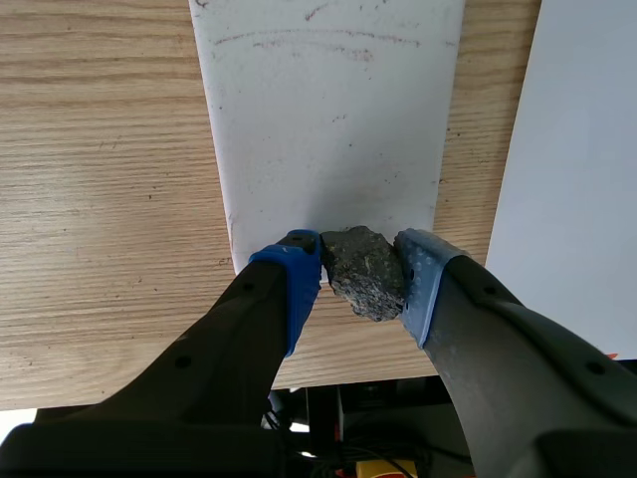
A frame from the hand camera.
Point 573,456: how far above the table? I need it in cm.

8.4 cm

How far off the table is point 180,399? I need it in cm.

6.6 cm

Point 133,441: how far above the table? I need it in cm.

7.9 cm

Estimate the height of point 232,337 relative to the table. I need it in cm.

5.0 cm

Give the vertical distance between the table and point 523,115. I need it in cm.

0.0 cm

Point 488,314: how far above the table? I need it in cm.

4.8 cm

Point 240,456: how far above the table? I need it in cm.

8.2 cm

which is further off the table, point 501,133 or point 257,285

Point 257,285

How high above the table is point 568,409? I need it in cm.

7.3 cm

